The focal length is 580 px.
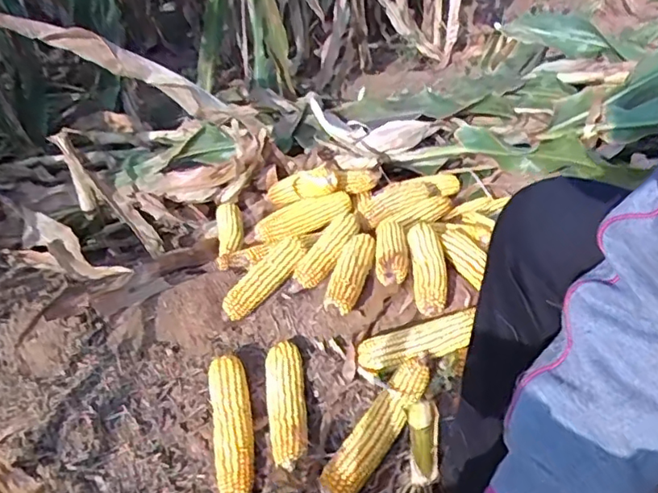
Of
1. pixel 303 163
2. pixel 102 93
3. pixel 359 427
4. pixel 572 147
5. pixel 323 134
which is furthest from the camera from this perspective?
pixel 102 93

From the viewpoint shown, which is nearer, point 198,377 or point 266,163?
point 198,377

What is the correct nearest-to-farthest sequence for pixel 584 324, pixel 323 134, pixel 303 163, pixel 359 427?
pixel 584 324 < pixel 359 427 < pixel 303 163 < pixel 323 134

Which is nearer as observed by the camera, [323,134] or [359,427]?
[359,427]

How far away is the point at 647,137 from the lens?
1.305 meters

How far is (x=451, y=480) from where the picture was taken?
0.630 meters

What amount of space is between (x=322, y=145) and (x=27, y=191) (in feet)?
2.484

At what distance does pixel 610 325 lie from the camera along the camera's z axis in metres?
0.343

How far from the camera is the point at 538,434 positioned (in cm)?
36.1

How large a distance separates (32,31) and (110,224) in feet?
1.494

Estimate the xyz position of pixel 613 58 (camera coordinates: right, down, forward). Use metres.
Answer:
(0.821, -0.544, 1.665)

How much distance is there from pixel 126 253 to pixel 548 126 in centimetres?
102.4

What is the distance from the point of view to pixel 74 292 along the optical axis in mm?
984

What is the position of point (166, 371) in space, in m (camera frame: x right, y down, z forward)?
(-0.264, 0.204, 0.954)

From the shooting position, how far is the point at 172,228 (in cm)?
146.7

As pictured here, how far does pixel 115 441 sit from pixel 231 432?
0.205m

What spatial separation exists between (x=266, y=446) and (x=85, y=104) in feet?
5.059

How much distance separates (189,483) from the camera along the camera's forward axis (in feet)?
2.704

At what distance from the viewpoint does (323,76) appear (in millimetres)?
2230

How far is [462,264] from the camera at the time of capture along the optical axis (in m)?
0.966

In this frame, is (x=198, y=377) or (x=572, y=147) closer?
(x=198, y=377)

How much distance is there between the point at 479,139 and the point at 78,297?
869 millimetres

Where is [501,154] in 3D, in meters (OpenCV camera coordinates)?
(0.383, -0.205, 1.288)
